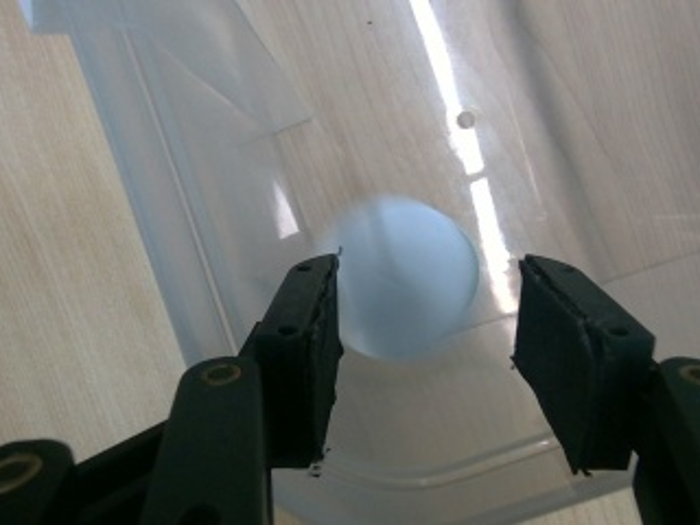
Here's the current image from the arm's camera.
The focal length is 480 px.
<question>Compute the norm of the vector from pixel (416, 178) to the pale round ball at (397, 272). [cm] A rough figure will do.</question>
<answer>4 centimeters</answer>
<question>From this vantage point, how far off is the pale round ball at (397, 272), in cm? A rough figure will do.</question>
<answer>17 centimeters</answer>
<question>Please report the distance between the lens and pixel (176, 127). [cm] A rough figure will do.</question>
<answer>18 centimeters</answer>
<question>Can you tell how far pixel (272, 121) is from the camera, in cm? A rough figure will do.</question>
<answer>18 centimeters</answer>
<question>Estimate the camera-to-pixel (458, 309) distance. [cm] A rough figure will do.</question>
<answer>17 centimeters</answer>
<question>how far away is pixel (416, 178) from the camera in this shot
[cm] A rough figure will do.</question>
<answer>17 centimeters</answer>
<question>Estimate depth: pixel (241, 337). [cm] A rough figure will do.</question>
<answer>18 centimeters</answer>
